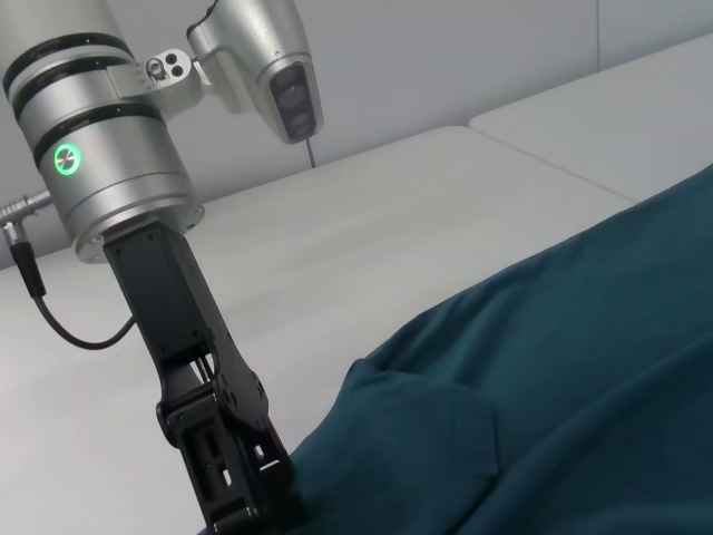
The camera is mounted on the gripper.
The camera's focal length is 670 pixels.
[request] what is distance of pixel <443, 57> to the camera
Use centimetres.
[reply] about 76.6 centimetres
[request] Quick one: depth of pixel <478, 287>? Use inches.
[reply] about 18.5 inches
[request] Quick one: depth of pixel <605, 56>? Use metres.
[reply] about 0.851 metres
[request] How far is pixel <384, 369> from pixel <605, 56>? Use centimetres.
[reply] about 61.9 centimetres
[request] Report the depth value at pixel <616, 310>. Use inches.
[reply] about 16.9 inches
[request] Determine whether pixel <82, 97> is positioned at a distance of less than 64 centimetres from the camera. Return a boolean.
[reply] true
